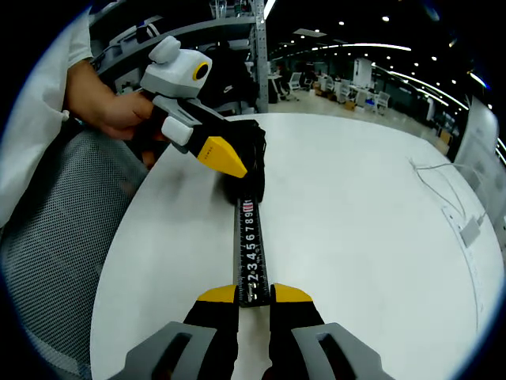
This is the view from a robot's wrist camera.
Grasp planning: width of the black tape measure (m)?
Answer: 0.020
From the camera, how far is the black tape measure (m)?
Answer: 0.115
